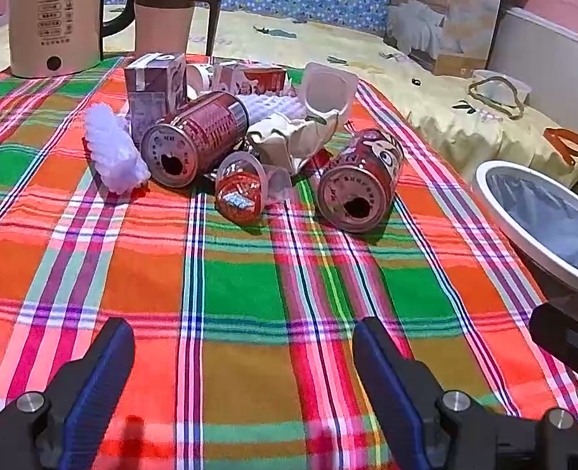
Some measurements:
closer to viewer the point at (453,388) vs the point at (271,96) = point at (453,388)
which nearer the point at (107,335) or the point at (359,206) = point at (107,335)
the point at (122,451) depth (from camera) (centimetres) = 12
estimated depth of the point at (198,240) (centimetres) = 23
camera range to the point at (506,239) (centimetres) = 31
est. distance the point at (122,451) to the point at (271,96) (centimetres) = 36
